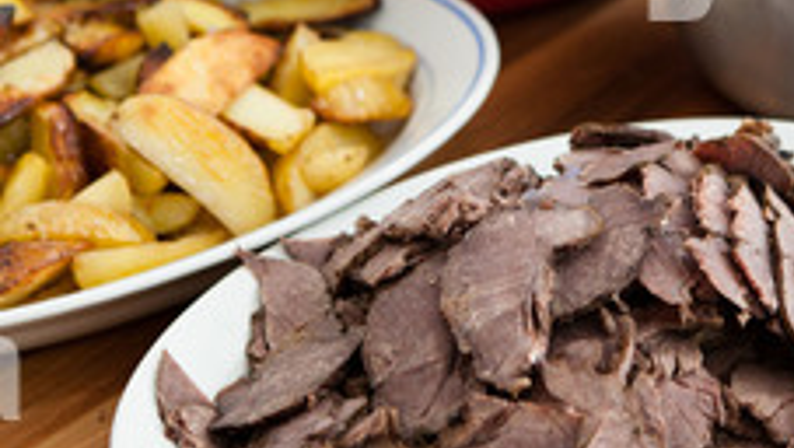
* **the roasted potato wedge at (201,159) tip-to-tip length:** 83 millimeters.
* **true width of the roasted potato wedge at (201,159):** 34 millimeters.
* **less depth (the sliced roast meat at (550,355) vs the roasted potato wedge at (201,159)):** The sliced roast meat.
